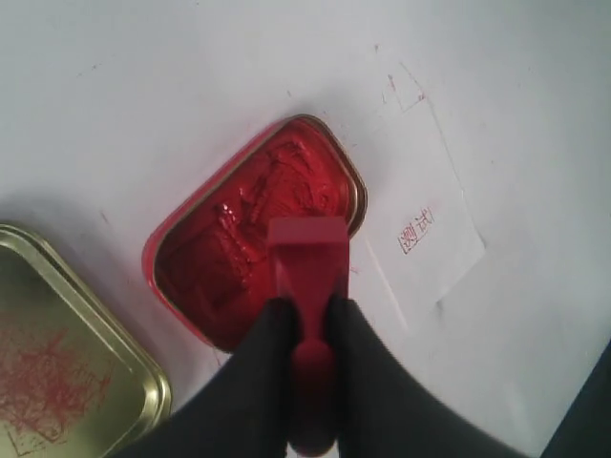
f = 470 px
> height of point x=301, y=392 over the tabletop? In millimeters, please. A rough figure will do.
159 mm.
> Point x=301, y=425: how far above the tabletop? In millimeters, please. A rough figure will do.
159 mm.
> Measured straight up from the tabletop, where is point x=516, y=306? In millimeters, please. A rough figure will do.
0 mm.
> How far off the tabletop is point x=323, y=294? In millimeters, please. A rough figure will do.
154 mm.
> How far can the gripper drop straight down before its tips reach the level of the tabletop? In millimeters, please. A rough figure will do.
144 mm.
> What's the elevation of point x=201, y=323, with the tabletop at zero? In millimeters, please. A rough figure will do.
18 mm.
